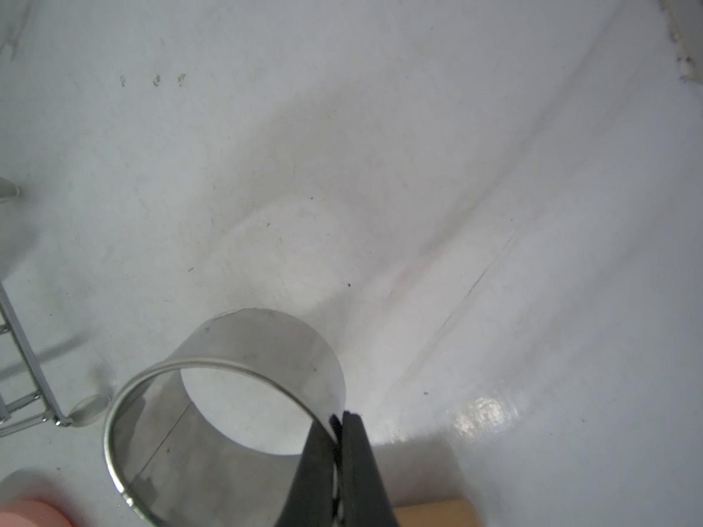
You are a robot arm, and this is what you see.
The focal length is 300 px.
Check whether the distance from the camera to pixel [227, 174] exceeds 6 cm. Write 1 for yes and 0 for no.
Answer: 1
Check whether the distance from the camera to pixel [188, 224] exceeds 8.5 cm. Write 1 for yes and 0 for no.
Answer: 1
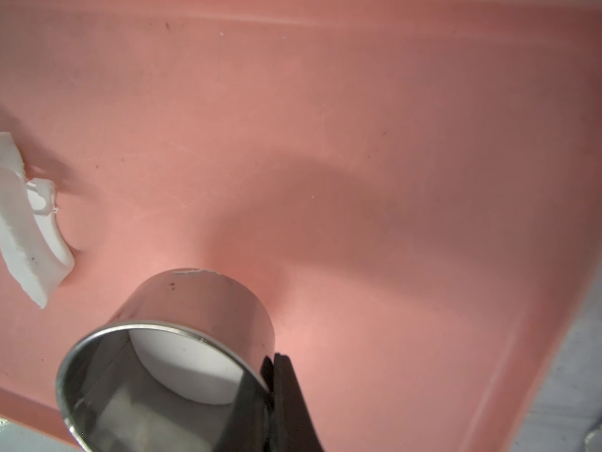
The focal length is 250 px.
Check whether the distance from the camera to pixel [55, 94] exceeds 20 cm. Write 1 for yes and 0 for no.
Answer: 0
Check whether the distance from the camera to pixel [559, 169] exceeds 6.8 cm. Write 1 for yes and 0 for no.
Answer: 1
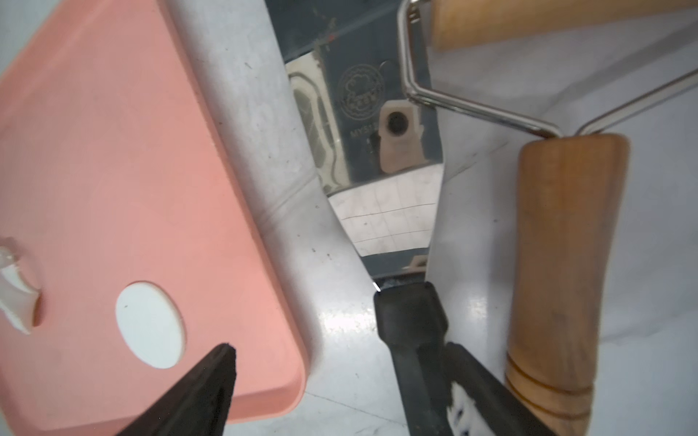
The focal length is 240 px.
Check whether the distance from the camera to pixel [392, 205] exceeds 20 cm. Write 1 for yes and 0 for no.
Answer: 0
Check whether the distance from the camera to pixel [467, 333] exceeds 6.3 cm. Write 1 for yes and 0 for no.
Answer: 1
